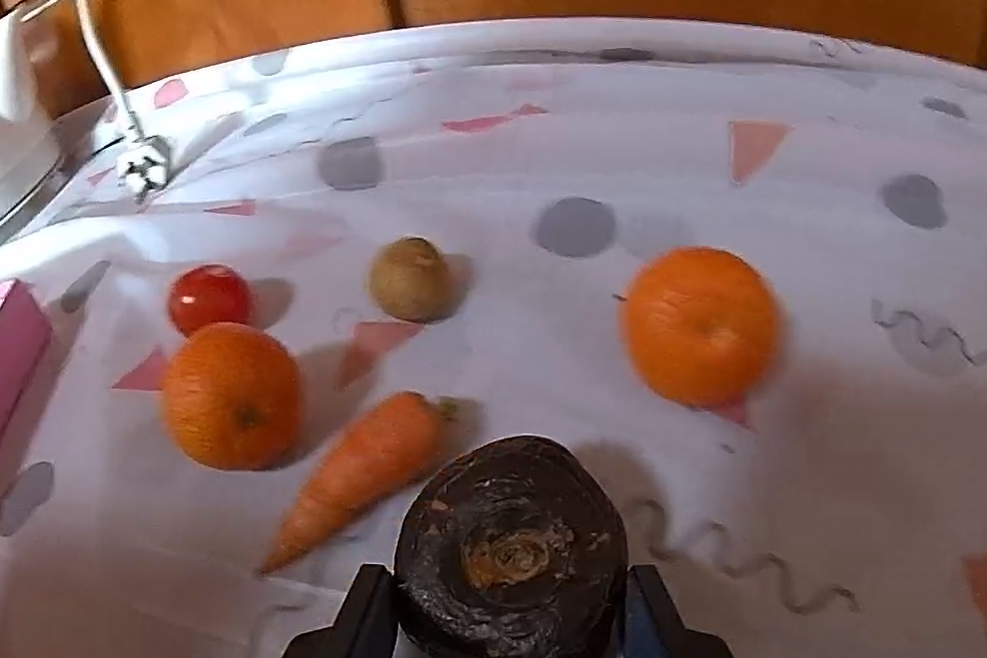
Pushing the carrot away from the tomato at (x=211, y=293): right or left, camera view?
right
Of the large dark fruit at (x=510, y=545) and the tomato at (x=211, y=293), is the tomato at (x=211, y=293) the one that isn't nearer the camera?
yes
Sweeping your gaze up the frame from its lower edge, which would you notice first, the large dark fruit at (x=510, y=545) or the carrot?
the large dark fruit
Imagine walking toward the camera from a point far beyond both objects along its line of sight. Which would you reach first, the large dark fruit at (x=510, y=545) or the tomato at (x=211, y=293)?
the tomato
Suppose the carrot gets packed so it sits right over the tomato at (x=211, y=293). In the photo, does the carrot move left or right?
left
